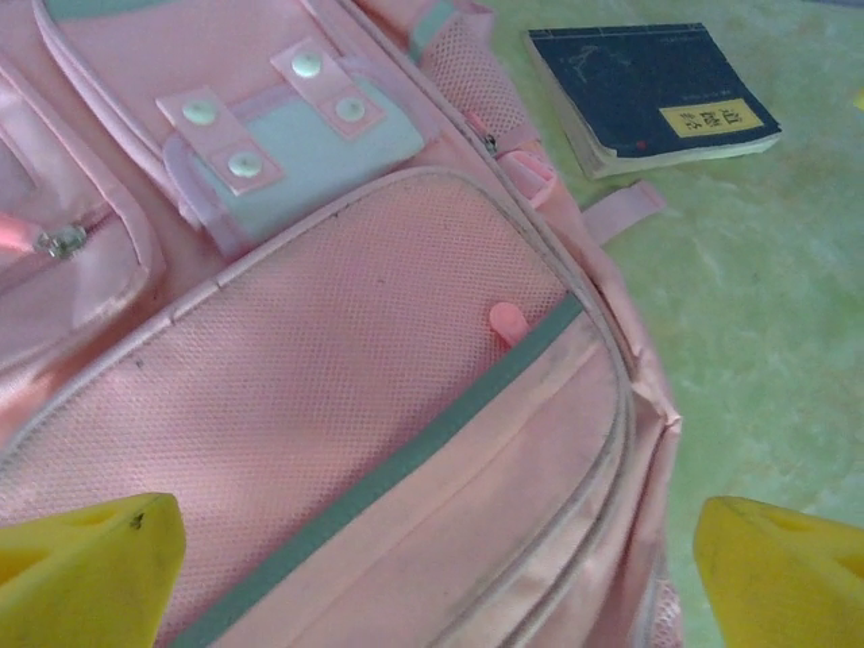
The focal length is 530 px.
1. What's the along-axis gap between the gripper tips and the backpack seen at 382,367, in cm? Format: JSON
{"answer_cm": 10.5}
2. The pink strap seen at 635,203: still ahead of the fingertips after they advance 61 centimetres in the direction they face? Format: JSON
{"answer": false}
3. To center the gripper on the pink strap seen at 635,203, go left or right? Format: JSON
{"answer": "right"}
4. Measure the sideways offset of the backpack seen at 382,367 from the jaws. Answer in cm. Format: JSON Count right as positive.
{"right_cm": -2.3}
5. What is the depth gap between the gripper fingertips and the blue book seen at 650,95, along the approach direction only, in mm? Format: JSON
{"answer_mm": 372}
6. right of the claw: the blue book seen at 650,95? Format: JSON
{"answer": true}
